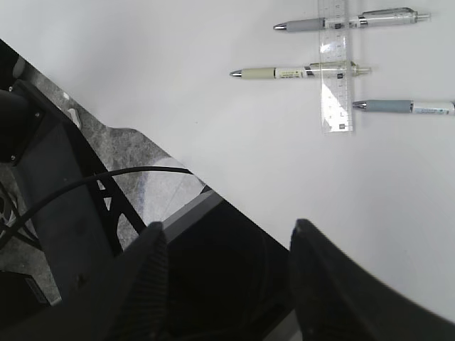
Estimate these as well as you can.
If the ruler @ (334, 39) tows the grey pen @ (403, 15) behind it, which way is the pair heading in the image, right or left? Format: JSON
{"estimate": "left"}
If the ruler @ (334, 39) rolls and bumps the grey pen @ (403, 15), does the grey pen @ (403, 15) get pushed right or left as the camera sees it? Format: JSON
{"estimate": "right"}
